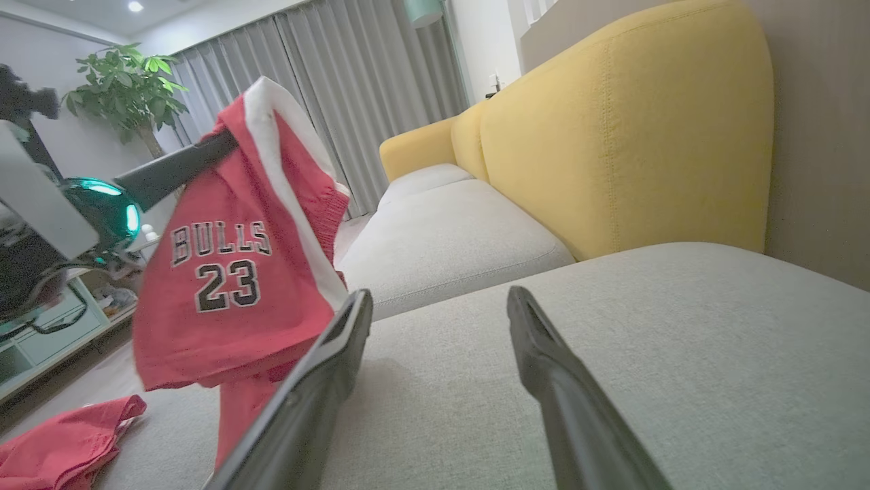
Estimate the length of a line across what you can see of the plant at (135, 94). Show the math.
Real size ≈ 75.7 cm
Endpoints: (80, 67), (176, 114)
Size in the image = √((176 − 80)² + (114 − 67)²) = 107 px
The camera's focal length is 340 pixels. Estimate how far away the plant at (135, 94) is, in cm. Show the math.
Distance from the camera = focal length × real size ÷ size in the image = 340 × 75.7 ÷ 107 = 240.5 cm
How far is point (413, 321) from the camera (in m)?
0.440
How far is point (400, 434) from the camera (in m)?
0.262
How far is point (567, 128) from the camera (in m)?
0.611
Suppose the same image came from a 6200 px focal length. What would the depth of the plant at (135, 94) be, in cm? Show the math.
Distance from the camera = focal length × real size ÷ size in the image = 6200 × 75.7 ÷ 107 = 4386.4 cm
